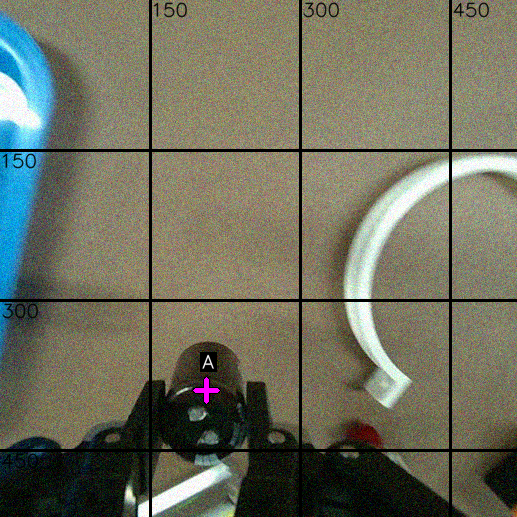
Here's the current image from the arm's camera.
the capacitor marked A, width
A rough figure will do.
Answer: The estimated width of the capacitor marked A is 3 cm.
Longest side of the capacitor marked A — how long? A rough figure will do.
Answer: The span of the capacitor marked A along its longest direction is 5 cm.
